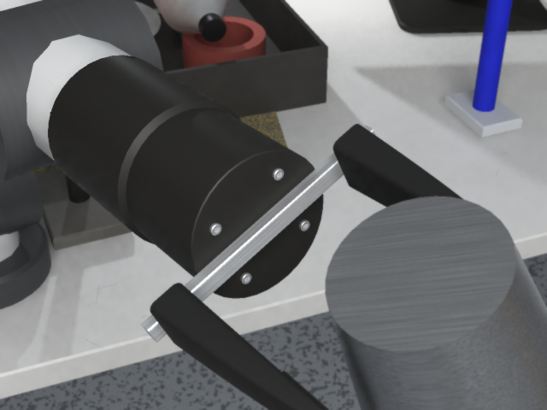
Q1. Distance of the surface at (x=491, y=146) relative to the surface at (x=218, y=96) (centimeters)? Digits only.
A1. 31.8

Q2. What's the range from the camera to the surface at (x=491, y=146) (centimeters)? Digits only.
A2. 103.4

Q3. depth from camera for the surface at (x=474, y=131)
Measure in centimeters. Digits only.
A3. 105.4

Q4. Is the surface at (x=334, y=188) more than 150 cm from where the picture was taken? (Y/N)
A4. N

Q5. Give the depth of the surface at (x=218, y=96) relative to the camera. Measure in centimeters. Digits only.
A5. 105.6

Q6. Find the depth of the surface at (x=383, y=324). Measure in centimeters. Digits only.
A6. 25.5

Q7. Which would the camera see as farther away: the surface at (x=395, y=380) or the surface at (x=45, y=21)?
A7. surface at (x=45, y=21)

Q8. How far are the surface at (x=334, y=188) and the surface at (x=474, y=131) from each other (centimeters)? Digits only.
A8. 20.1

